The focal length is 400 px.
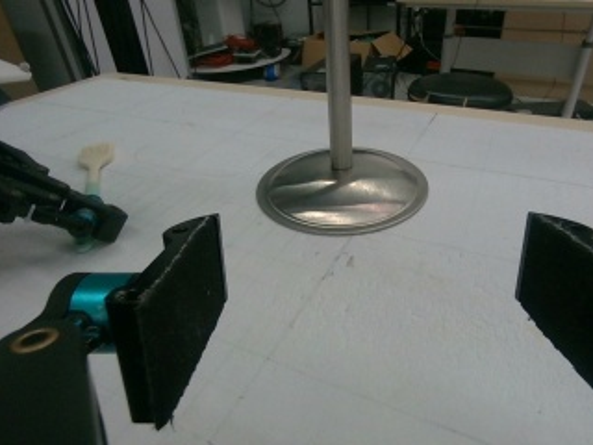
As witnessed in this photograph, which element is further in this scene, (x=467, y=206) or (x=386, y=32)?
(x=386, y=32)

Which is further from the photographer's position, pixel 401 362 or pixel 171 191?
pixel 171 191

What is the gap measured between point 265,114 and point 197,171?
16.1 cm

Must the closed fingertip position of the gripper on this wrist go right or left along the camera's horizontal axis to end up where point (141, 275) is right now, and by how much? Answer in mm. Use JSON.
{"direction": "left", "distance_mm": 45}

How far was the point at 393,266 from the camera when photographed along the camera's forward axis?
0.861 ft

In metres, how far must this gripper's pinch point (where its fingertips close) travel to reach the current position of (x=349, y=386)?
0.112

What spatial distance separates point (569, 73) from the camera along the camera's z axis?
162.3 centimetres

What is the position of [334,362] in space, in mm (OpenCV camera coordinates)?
(20, 72, 207)

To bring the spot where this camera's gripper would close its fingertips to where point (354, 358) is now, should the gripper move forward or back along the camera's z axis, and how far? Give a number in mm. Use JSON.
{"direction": "forward", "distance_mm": 96}

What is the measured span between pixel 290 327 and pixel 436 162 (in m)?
0.233

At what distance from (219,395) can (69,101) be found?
0.598m

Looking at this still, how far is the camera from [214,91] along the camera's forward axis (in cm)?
62.1

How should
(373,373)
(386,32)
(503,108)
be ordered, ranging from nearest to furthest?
(373,373)
(503,108)
(386,32)

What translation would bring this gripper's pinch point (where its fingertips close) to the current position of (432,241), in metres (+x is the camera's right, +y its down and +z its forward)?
(0.078, 0.008, 0.168)

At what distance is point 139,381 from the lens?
0.067 m

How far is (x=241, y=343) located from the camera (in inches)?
8.81

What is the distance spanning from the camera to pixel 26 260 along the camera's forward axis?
306mm

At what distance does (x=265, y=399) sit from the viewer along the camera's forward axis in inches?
7.67

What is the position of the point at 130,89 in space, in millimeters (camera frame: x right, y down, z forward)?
(-261, -210, 659)

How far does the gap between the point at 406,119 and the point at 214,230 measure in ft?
1.385

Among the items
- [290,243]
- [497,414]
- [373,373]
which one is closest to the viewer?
[497,414]

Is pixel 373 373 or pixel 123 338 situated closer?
pixel 123 338

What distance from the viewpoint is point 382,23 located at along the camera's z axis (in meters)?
3.005

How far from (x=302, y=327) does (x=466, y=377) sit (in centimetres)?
8.9

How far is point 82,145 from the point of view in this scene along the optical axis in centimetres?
48.3

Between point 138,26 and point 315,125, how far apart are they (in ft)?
4.499

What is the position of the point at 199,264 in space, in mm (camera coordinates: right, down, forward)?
(-20, 9, 87)
